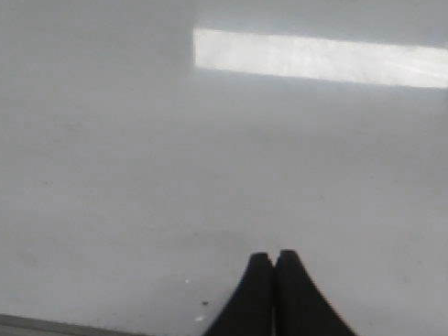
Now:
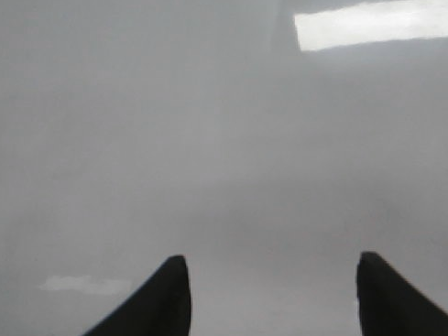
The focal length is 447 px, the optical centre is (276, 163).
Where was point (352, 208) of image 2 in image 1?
[204, 8]
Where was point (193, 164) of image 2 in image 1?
out of view
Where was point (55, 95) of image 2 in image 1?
out of view
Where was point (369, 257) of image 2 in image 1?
on the gripper
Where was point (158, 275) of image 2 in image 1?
on the gripper
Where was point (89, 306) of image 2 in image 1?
out of view
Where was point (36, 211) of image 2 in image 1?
out of view
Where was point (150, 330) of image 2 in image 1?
on the gripper
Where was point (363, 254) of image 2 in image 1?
on the gripper
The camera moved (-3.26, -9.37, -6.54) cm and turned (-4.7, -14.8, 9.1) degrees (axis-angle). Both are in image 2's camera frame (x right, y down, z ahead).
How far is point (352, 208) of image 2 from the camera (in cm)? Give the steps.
Match in image 1: (204, 8)
Lens distortion: small
With the camera's turn undone = (204, 8) rotated by (4.7, 14.8, -9.1) degrees = (292, -27)
Disparity in y = -27 - 208 = -235 px
Pixels from centre = -27 - 163 = -190 px
Depth = (focal length * move down - pixels from centre * move ahead) / disparity = (447 * (-9.37) - (-190) * (-6.54)) / (-235) = (-4188.39 - 1242.6) / (-235) = -5430.99 / (-235) = 23.1 cm
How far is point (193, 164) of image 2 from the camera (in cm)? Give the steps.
Match in image 1: out of view, so can't triangulate
Depth ≈ 25.6 cm
